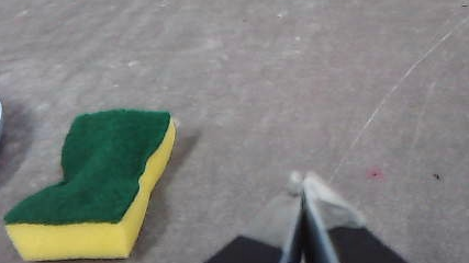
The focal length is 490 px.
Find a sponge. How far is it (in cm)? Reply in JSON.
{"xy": [87, 216], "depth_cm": 25.7}
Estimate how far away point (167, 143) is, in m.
0.333
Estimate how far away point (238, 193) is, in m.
0.311
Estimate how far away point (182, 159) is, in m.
0.345
